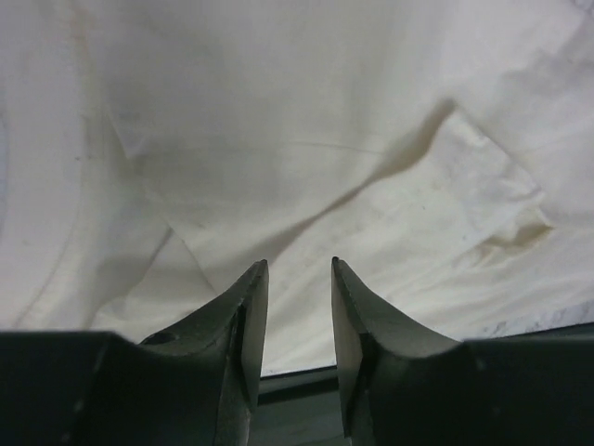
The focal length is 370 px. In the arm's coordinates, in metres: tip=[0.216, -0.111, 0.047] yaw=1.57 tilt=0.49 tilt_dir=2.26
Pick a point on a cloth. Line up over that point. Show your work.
Cloth: pixel (403, 138)
Spot straight below the gripper: (267, 222)
Offset right in the image ~ 0.072 m
Offset up in the image ~ 0.033 m
Image right, in the arm's axes = (cos(yaw), sin(yaw)) = (cos(1.57), sin(1.57)) = (0.001, 1.000)
Image up, in the arm's axes = (-sin(yaw), cos(yaw)) = (-1.000, 0.001)
Move = offset right * image right + offset up * image up = 0.072 * (0.001, 1.000) + 0.033 * (-1.000, 0.001) = (-0.033, 0.072) m
Goal = tip + move = (0.216, -0.111) + (-0.033, 0.072) = (0.183, -0.039) m
Length of the move = sqrt((-0.033)**2 + 0.072**2) = 0.079 m
Lined up already (within 0.02 m)? 0.079 >= 0.02, so no
